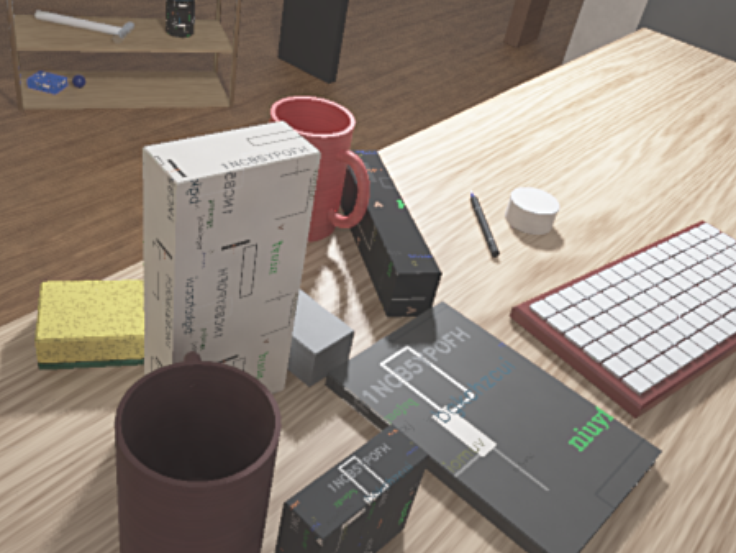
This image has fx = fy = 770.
What's the distance to the mug at (194, 443) from the camera position? -> 0.444 metres.
dist the mug at (194, 443) to the keyboard at (663, 314)? -> Looks like 0.421 metres.
Measured from the camera, is the book at (499, 432) farther than the keyboard at (663, 314)? (Y/N) -> N.
What depth does the camera see the box at (227, 246) at? -> The box at (227, 246) sits about 0.421 metres away.
Which of the two, pixel (17, 41) or pixel (513, 473), is further from the camera? -> The more distant is pixel (17, 41).
